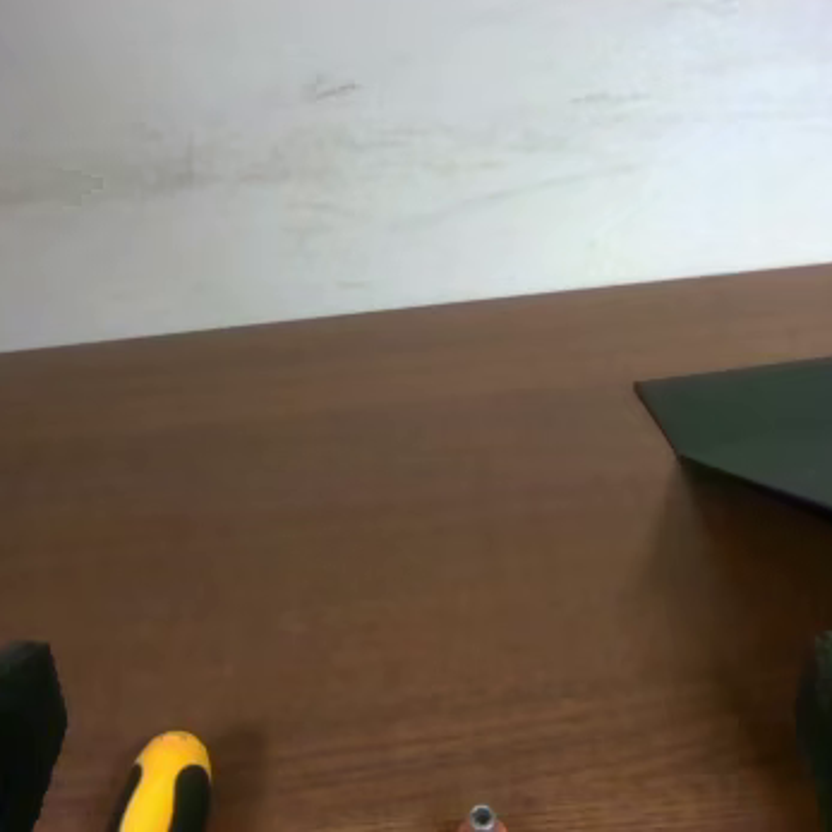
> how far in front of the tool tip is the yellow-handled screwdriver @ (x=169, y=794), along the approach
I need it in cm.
8.9 cm
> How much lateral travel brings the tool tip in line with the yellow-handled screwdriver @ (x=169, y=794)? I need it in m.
left 0.081 m
